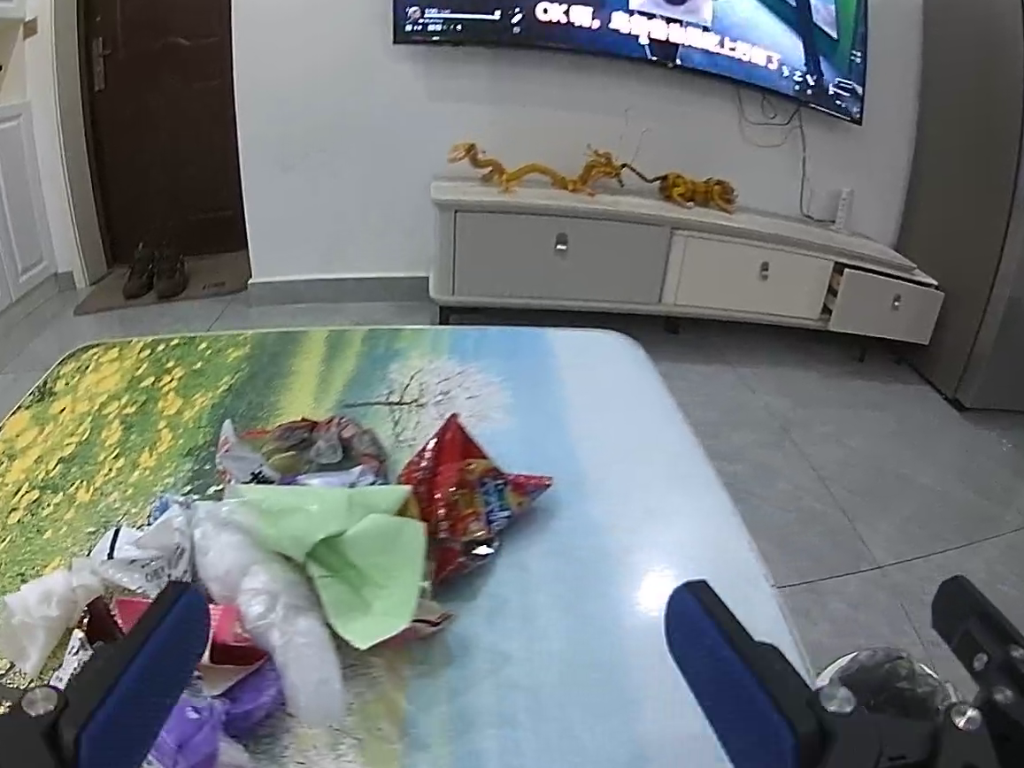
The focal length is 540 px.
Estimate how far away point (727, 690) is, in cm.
7.6
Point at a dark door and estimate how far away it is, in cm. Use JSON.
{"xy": [164, 68], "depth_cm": 170.1}
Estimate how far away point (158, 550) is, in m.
0.233
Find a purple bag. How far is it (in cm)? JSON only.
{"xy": [208, 732], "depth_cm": 15.0}
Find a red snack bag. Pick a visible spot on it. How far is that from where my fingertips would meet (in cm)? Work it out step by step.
Where the fingertips would meet: at (438, 566), depth ≈ 13.1 cm
Red snack bag: at (469, 506), depth ≈ 27.7 cm
Ahead = object depth - fingertip depth = 27.7 - 13.1 = 14.6 cm
Right of the fingertips ≈ 1.6 cm
Down from the fingertips ≈ 0.7 cm
Straight-line distance = √(ahead² + right² + down²) = √(14.6² + 1.6² + 0.7²) = 14.7 cm
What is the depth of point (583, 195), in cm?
133.9
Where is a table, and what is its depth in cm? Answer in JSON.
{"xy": [535, 625], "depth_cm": 24.1}
